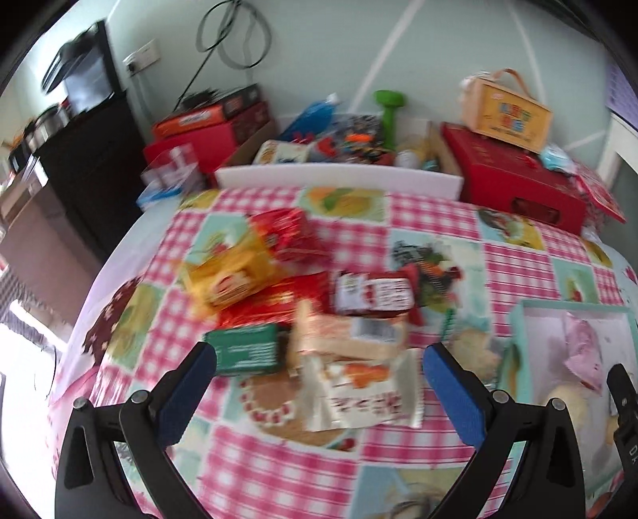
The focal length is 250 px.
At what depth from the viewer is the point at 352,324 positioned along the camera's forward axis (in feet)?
0.61

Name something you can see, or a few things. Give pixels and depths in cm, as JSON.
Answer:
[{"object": "white board", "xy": [339, 179], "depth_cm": 34.9}, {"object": "yellow box", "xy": [227, 275], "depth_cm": 20.6}, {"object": "red foil bag", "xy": [287, 231], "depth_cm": 23.0}, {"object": "checked cloth", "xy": [434, 215], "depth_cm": 28.7}, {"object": "green box", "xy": [247, 351], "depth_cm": 19.0}, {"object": "pale wrapped bar", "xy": [351, 335], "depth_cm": 18.0}]

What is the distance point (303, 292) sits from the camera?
0.782 ft

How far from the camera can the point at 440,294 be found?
9.22 inches

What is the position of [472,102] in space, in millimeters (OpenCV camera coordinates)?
(342, -382, 360)

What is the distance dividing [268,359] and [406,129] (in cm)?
60.0

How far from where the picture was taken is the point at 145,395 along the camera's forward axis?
0.06 m

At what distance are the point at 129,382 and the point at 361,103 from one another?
2.326 ft

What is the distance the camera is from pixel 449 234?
10.63 inches

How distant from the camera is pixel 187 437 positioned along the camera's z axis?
165 mm

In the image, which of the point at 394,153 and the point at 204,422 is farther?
the point at 394,153

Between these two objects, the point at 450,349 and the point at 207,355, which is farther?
the point at 450,349

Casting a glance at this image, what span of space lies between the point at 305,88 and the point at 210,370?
653 mm

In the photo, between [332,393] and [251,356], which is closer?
[332,393]

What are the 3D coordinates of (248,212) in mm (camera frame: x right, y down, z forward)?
(-94, -84, 317)

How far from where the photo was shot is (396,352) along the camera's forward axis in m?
0.17

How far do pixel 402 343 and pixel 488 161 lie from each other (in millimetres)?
386

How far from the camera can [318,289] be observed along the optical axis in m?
0.24
